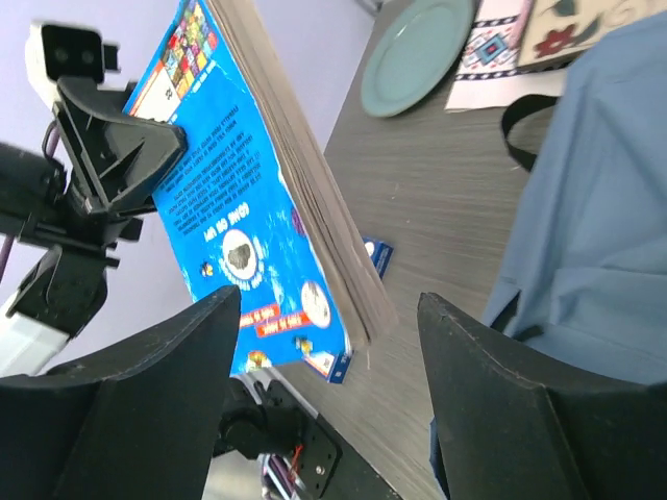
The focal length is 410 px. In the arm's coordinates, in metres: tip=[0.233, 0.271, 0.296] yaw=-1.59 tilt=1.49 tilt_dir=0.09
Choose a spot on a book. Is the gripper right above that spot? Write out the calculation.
Book: pixel (253, 213)
Where the gripper would land: (619, 402)
Gap right in the picture ≈ -0.051 m
Gap up in the picture ≈ 0.064 m
Picture right, in the arm's axes = (cos(yaw), sin(yaw)) = (cos(-1.59), sin(-1.59)) = (-0.019, -1.000)
Picture up, in the arm's axes = (-sin(yaw), cos(yaw)) = (1.000, -0.019)
Move = gap right · picture right + gap up · picture up = -0.051 · (-0.019, -1.000) + 0.064 · (1.000, -0.019) = (0.065, 0.050) m
New position = tip + move = (0.233, 0.271) + (0.065, 0.050) = (0.298, 0.321) m
Distance to move = √(0.065² + 0.050²) = 0.082 m
Lined up (within 0.02 m)? 0.082 ≥ 0.02, so no
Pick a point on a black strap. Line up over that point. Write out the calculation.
Black strap: pixel (532, 103)
Where the gripper would land: (619, 402)
Gap right in the picture ≈ 0.022 m (measured in the arm's xy plane; from this camera angle, the point appears left of the landing spot)
Gap up in the picture ≈ 0.299 m
Picture right, in the arm's axes = (cos(yaw), sin(yaw)) = (cos(-1.59), sin(-1.59)) = (-0.019, -1.000)
Picture up, in the arm's axes = (-sin(yaw), cos(yaw)) = (1.000, -0.019)
Move = gap right · picture right + gap up · picture up = 0.022 · (-0.019, -1.000) + 0.299 · (1.000, -0.019) = (0.299, -0.028) m
New position = tip + move = (0.233, 0.271) + (0.299, -0.028) = (0.532, 0.243) m
Distance to move = √(0.299² + (-0.028)²) = 0.300 m
Lined up already (within 0.02 m)? 0.300 ≥ 0.02, so no
